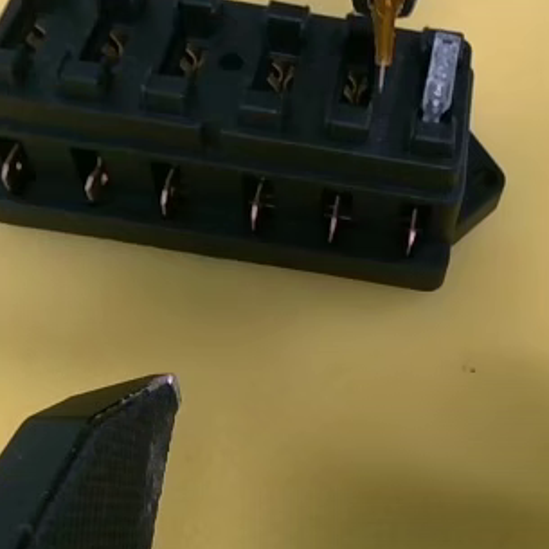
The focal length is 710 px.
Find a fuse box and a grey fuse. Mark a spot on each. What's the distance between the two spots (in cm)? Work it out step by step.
Fuse box: at (229, 153), depth ≈ 12.4 cm
Grey fuse: at (440, 78), depth ≈ 12.6 cm
Offset across the image ≈ 4.0 cm
Depth offset = 12.6 - 12.4 = 0.2 cm
Total distance = √(offset across the image² + depth offset²) = √(4.0² + 0.2²) = 4.0 cm
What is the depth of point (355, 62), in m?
0.13
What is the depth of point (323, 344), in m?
0.14
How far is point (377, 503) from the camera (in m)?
0.12
